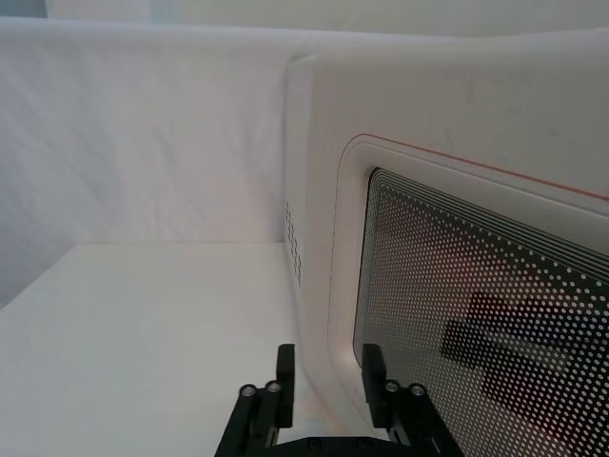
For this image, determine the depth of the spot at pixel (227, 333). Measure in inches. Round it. 15 in.
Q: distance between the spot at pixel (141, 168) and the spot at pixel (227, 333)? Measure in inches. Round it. 11 in.
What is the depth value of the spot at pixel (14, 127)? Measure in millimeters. 483 mm.
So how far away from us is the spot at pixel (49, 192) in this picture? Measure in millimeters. 520 mm.
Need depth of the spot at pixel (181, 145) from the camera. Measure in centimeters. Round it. 51 cm.
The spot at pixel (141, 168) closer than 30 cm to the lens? No.
